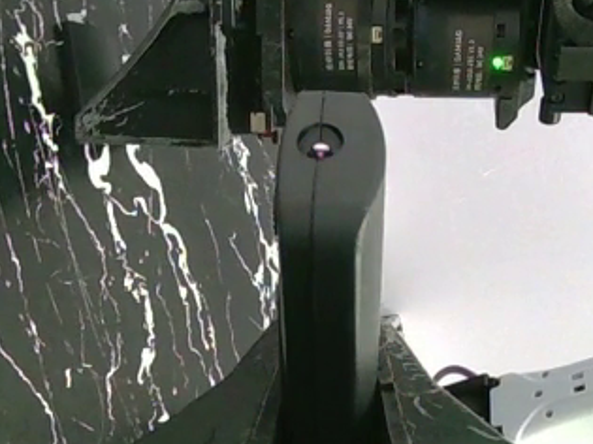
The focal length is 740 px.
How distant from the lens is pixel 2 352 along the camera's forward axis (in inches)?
11.79

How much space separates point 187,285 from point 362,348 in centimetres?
35.9

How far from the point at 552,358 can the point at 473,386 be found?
33.7cm

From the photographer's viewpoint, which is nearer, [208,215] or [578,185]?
[208,215]

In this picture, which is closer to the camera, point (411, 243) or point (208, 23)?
point (208, 23)

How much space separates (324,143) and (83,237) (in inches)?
11.46

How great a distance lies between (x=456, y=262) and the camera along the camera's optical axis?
0.842 m

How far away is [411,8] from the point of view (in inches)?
12.87

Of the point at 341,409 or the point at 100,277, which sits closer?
the point at 341,409

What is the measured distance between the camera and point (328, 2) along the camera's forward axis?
0.332 metres

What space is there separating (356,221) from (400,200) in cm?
77.6

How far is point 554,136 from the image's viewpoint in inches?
30.90

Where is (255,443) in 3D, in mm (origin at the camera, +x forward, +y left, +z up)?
(86, 5, -26)

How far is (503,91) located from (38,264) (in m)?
0.223

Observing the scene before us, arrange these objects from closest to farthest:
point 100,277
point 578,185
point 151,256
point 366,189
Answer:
point 366,189
point 100,277
point 151,256
point 578,185

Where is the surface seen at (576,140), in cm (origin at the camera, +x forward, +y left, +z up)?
(77.8, -30.4, 8.8)

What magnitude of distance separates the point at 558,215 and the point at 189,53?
22.68 inches

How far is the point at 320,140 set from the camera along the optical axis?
91 millimetres

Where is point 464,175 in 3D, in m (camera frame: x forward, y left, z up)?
(0.823, -0.190, 0.052)

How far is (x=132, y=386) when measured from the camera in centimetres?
37.4

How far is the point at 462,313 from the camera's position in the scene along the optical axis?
85.1 cm

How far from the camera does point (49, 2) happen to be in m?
0.373

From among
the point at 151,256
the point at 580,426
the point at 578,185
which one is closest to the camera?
the point at 151,256
